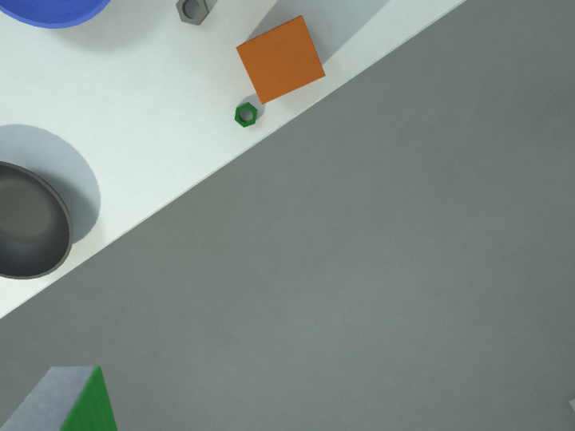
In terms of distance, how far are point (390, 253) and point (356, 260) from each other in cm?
10.0

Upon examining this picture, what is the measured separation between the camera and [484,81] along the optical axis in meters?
1.066

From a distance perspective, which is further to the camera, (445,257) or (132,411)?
(132,411)

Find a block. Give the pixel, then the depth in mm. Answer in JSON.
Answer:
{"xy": [281, 60], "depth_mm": 278}

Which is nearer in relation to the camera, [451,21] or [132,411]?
[451,21]

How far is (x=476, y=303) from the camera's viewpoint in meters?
1.335

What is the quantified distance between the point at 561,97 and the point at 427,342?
0.791 m

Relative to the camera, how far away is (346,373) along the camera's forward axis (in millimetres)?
1453

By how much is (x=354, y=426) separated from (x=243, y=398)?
40.5 centimetres

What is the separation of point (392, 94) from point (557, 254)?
2.229 ft

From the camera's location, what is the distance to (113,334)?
4.571ft

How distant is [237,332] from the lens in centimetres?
138.7

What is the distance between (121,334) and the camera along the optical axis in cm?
139.4

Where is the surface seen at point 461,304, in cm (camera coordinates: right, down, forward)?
(52.8, 26.9, 133.7)

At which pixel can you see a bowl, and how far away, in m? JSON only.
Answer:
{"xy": [31, 225], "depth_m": 0.383}

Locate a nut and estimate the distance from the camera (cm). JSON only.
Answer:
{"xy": [243, 121], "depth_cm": 34.1}

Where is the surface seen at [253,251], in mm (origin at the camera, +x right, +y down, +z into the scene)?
(-97, 102, 1265)

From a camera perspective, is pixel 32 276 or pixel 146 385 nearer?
pixel 32 276

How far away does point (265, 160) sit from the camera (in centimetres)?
115.3

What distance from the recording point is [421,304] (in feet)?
4.389
